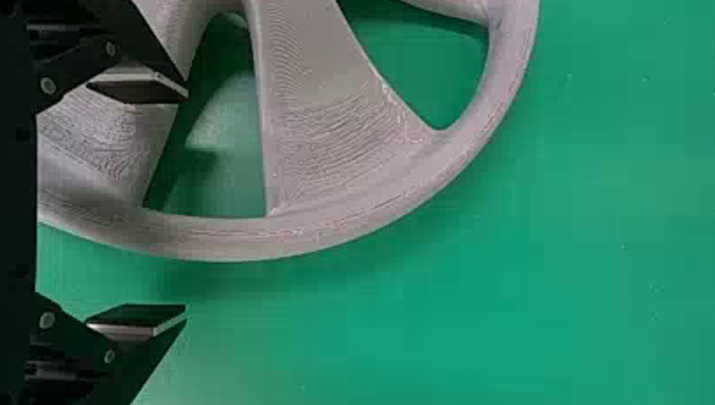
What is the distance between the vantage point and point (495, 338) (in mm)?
218

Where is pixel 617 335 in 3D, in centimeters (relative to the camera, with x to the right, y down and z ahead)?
(15.7, 8.0, 22.8)

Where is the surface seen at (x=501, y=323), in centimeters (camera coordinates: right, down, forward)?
(8.3, 7.0, 21.9)

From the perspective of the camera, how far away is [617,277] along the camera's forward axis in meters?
0.233

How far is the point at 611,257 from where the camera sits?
23.5 centimetres

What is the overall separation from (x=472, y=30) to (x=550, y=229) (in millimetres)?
135

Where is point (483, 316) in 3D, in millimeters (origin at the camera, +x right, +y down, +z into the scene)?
(73, 66, 219)

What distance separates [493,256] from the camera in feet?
0.738

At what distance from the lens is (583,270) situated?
0.231m

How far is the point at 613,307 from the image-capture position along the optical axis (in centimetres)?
23.0

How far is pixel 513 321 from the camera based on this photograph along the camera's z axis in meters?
0.221

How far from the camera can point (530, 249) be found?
22.9cm

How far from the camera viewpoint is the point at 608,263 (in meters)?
0.234

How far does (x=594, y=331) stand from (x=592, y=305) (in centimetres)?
1.5
